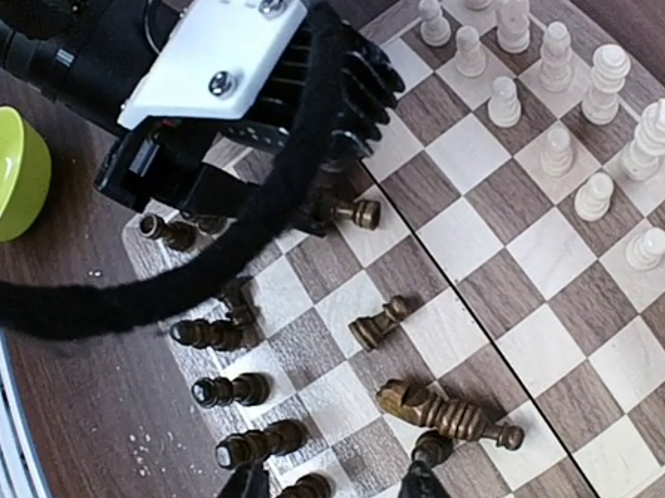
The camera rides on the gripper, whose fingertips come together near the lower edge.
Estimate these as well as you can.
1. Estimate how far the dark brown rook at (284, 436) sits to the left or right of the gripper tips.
I need to move sideways to line up with the dark brown rook at (284, 436), and the move is 20 mm to the left.
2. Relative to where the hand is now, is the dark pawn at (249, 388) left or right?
Horizontally, the dark pawn at (249, 388) is offset from the gripper to the left.
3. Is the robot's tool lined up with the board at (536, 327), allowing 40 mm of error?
No
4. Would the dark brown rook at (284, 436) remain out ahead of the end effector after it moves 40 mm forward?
Yes
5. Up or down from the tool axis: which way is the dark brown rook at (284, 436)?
In the gripper frame, the vertical direction toward the dark brown rook at (284, 436) is down.
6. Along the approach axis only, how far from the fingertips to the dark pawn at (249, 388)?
Along the tool axis, the dark pawn at (249, 388) sits beyond the tool tip by 110 mm.
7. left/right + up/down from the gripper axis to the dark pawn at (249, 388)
The sideways and vertical offset from the gripper's axis to the dark pawn at (249, 388) is 37 mm to the left and 78 mm down.
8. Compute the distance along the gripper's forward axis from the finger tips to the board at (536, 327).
Ignoring sideways offset, the board at (536, 327) is ahead of the fingertips along the gripper's axis by 100 mm.
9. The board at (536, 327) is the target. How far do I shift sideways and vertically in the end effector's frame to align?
To line the gripper up with the board at (536, 327) in its own frame, it should move 88 mm to the right and 37 mm down.
